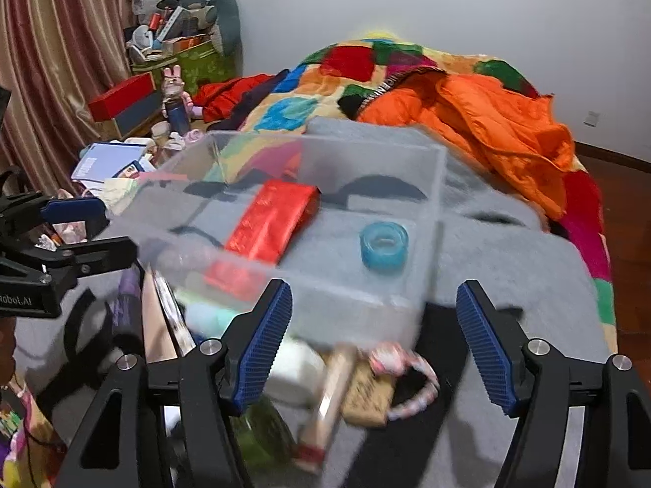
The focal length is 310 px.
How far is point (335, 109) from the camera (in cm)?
67.3
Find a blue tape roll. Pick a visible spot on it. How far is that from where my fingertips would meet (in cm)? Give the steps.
Where the fingertips would meet: pixel (374, 294), depth ≈ 12.9 cm
Blue tape roll: pixel (384, 241), depth ≈ 25.2 cm
Ahead = object depth - fingertip depth = 25.2 - 12.9 = 12.3 cm
Right of the fingertips ≈ 0.9 cm
Down from the fingertips ≈ -1.0 cm
Distance = √(ahead² + right² + down²) = √(12.3² + 0.9² + (-1.0)²) = 12.4 cm
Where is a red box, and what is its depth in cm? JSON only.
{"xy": [138, 87], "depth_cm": 91.7}
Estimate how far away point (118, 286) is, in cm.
19.2
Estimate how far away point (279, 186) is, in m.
0.291
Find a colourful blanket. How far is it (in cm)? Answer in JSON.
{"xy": [362, 66], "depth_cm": 77.3}
